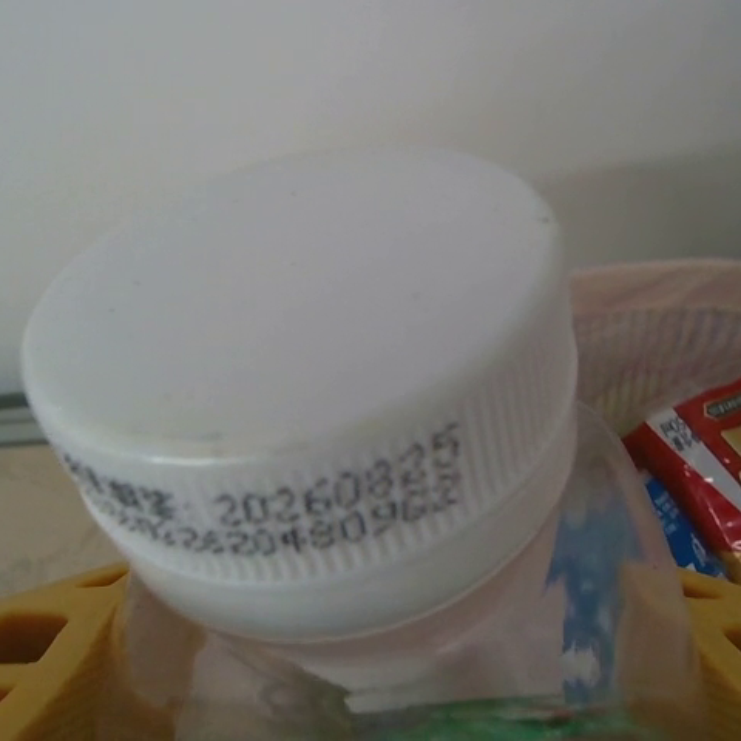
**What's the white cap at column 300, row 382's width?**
54 mm

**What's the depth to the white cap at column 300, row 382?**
54 mm

